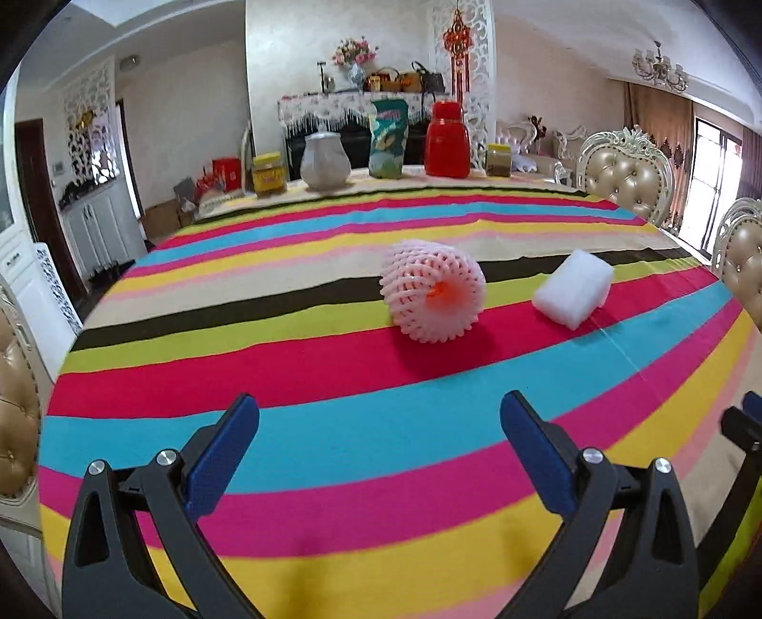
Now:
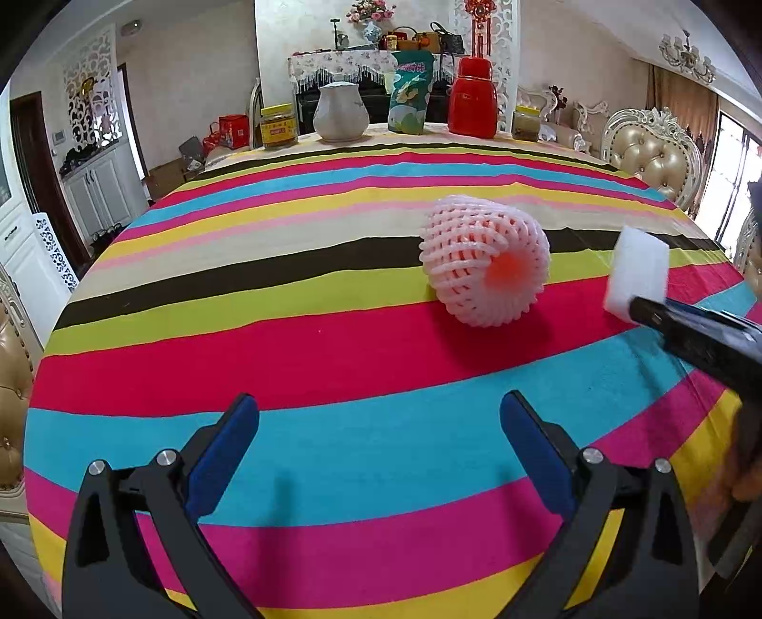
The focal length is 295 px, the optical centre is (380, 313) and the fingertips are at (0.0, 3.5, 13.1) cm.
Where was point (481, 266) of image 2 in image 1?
[421, 294]
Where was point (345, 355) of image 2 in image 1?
[323, 368]
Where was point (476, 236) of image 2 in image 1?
[414, 271]
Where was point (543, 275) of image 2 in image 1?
[479, 298]
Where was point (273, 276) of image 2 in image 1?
[267, 310]
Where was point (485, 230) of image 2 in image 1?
[421, 266]
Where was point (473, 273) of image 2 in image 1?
[414, 299]
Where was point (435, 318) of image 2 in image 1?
[394, 338]
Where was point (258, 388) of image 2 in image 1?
[255, 393]
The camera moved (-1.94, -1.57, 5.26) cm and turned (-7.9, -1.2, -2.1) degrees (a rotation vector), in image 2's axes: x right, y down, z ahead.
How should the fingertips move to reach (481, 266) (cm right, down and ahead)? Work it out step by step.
Match in image 1: (421, 294)
Lens distortion: too large to triangulate
Depth by eye ≈ 15.1 cm
Right of the camera ≈ 5.5 cm
Down from the camera ≈ -2.6 cm
From the fingertips = (right, down, depth) - fingertips = (5.5, -2.6, 15.1) - (0.0, 3.5, 13.1) = (5.5, -6.1, 2.0) cm
Between the fingers? no
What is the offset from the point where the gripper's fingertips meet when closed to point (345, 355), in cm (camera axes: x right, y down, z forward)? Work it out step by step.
Match in image 1: (323, 368)
Lens distortion: small
Without the rotation = (323, 368) rotated by (7.9, 1.2, 2.1) degrees = (329, 325)
Disparity in y = 325 - 355 = -30 px
Pixels from centre = 325 - 313 = 12 px
Depth = (focal length · move down - pixels from centre · move ahead) / disparity = (295 · (-1.57) - 12 · 5.26) / (-30) = (-463.15 - 63.12) / (-30) = -526.27 / (-30) = 17.5 cm
Right of the camera = (x - centre x) · depth / focal length = (345 - 380) · 17.5 / 295 = -2.1 cm
Down from the camera = (y - centre y) · depth / focal length = (355 - 313) · 17.5 / 295 = 2.5 cm
From the fingertips = (right, down, depth) - fingertips = (-2.1, 2.5, 17.5) - (0.0, 3.5, 13.1) = (-2.1, -1.0, 4.4) cm
Between the fingers? no
